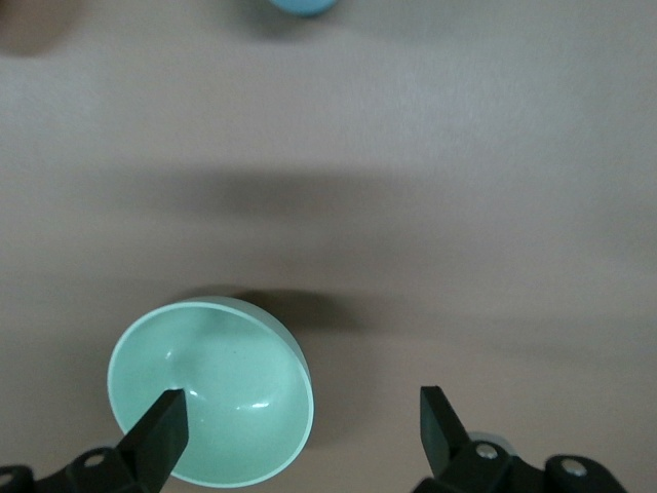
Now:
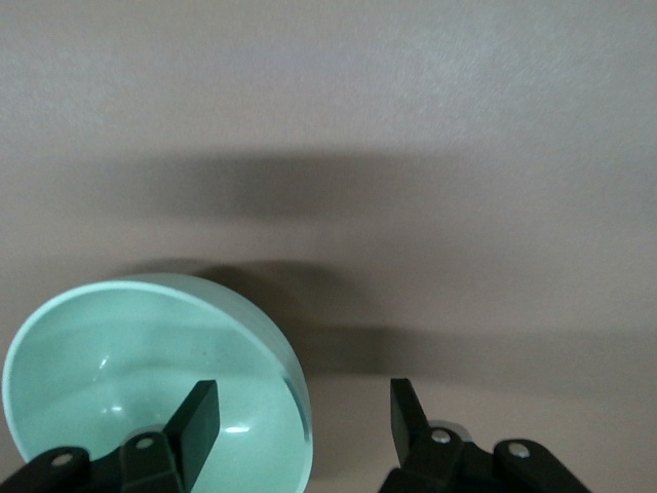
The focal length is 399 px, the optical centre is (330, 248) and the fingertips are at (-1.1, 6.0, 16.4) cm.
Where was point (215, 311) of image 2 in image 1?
[247, 317]
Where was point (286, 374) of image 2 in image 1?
[296, 366]
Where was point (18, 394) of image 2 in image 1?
[116, 382]
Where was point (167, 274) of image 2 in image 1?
[214, 296]
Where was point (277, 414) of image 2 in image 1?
[286, 396]
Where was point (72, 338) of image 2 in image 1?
[149, 342]
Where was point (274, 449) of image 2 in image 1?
[281, 422]
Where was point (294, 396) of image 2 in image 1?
[300, 384]
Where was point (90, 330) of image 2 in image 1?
[161, 335]
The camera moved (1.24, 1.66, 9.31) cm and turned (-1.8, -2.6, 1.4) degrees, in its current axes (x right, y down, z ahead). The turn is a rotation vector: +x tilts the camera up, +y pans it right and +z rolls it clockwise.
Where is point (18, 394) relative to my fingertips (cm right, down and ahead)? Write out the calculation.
Match in image 1: (116, 382)
Lens distortion: small
With the camera's turn undone = (116, 382) rotated by (1.8, 2.6, -1.4) degrees = (144, 370)
Disparity in x = 144 - 18 = 126 px
Pixels from centre = 144 - 330 = -186 px
Depth = (focal length · move right - pixels from centre · move ahead) / disparity = (399 · 1.24 - (-186) · 9.31) / 126 = (494.76 - (-1731.66)) / 126 = 2226.42 / 126 = 17.7 cm
Right of the camera ≈ -14.0 cm
Down from the camera ≈ 6.6 cm
From the fingertips = (right, down, depth) - fingertips = (-14.0, 6.6, 17.7) - (-1.1, 6.0, 16.4) = (-12.9, 0.6, 1.3) cm
Would the fingertips close on that exact spot? no
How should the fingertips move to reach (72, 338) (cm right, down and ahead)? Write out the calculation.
Match in image 1: (149, 342)
Lens distortion: small
With the camera's turn undone = (149, 342) rotated by (1.8, 2.6, -1.4) degrees = (174, 331)
Disparity in x = 174 - 72 = 102 px
Pixels from centre = 174 - 330 = -156 px
Depth = (focal length · move right - pixels from centre · move ahead) / disparity = (399 · 1.24 - (-156) · 9.31) / 102 = (494.76 - (-1452.36)) / 102 = 1947.12 / 102 = 19.1 cm
Right of the camera ≈ -12.6 cm
Down from the camera ≈ 4.4 cm
From the fingertips = (right, down, depth) - fingertips = (-12.6, 4.4, 19.1) - (-1.1, 6.0, 16.4) = (-11.5, -1.6, 2.7) cm
Would the fingertips close on that exact spot? no
